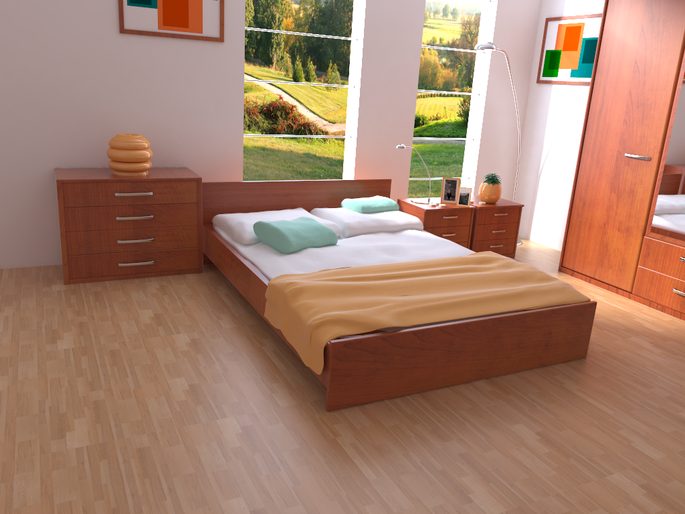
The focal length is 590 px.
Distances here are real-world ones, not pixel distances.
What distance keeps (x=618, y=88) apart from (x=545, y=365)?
2.06 m

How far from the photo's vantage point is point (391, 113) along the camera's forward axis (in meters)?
4.60

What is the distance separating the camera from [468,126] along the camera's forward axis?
5.17 metres

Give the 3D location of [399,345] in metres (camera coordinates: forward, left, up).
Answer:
(2.39, -0.23, -0.36)

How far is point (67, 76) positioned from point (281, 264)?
180 centimetres

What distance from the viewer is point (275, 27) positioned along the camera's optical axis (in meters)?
6.09

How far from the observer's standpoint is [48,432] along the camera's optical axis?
2.08 meters

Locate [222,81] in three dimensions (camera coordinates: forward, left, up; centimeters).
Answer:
(396, 80, 117)

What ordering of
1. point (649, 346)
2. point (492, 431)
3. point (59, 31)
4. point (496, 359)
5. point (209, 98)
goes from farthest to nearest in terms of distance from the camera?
point (209, 98) → point (59, 31) → point (649, 346) → point (496, 359) → point (492, 431)

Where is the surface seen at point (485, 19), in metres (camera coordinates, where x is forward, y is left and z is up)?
(4.88, -1.18, 1.95)

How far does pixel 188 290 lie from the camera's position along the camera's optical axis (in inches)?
138

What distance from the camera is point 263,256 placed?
3.21 m

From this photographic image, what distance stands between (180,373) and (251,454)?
0.67 metres

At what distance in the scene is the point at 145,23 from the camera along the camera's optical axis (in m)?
3.65

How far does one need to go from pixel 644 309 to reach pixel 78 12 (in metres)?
3.86

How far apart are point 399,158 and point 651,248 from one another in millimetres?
1945

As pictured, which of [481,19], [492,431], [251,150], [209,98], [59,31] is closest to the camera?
[492,431]

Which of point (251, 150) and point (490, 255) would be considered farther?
point (251, 150)

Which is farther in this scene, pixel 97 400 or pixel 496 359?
pixel 496 359

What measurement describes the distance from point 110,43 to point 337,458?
2882 millimetres

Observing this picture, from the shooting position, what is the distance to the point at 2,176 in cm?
354

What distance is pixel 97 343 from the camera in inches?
109

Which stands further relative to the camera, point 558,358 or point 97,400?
point 558,358
